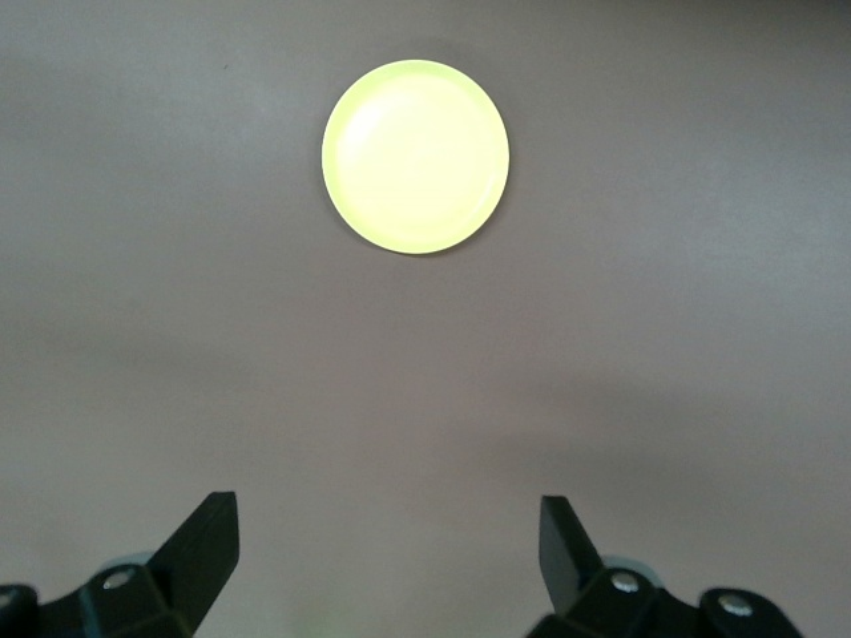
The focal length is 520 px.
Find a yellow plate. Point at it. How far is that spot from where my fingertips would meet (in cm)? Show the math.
Where the fingertips would meet: at (395, 508), depth ≈ 16.4 cm
Yellow plate: at (415, 145), depth ≈ 51.5 cm
Ahead = object depth - fingertip depth = 51.5 - 16.4 = 35.1 cm
Right of the fingertips ≈ -0.3 cm
Down from the fingertips ≈ -23.6 cm
Straight-line distance = √(ahead² + right² + down²) = √(35.1² + (-0.3)² + (-23.6)²) = 42.3 cm
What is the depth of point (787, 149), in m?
0.51
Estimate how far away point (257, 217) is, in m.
0.54
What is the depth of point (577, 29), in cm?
49.8
